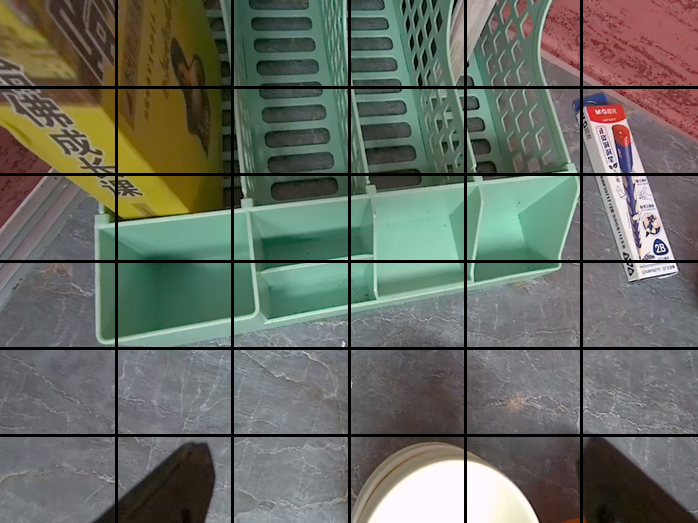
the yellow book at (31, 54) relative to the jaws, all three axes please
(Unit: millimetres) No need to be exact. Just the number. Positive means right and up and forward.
[-108, +84, +63]
